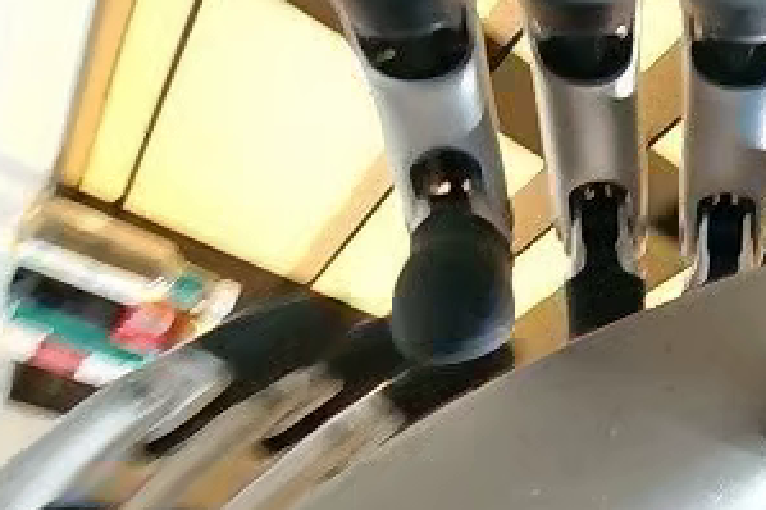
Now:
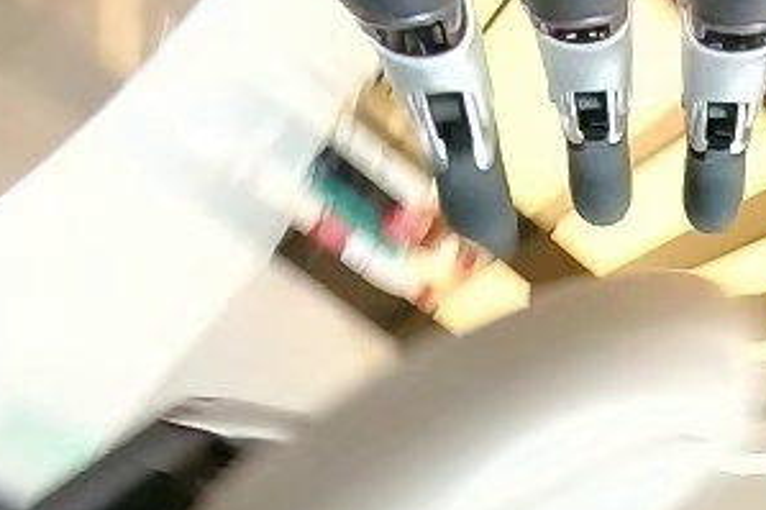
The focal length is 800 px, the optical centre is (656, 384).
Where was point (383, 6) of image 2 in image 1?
on the gripper
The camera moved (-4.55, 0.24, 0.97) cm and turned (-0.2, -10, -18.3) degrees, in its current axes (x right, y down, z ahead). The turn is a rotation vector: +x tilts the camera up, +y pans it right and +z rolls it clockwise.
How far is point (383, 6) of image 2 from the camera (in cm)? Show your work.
Match in image 1: it moves with the camera, so can't triangulate
Depth by eye ≈ 10.7 cm
